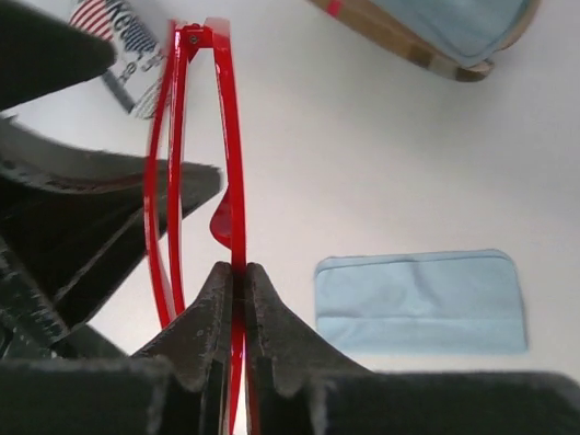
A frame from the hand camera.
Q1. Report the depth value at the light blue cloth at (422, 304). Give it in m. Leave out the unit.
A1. 0.324

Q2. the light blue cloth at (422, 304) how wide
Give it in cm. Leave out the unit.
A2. 6.7

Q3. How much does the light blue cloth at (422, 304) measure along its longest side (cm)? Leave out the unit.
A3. 13.6

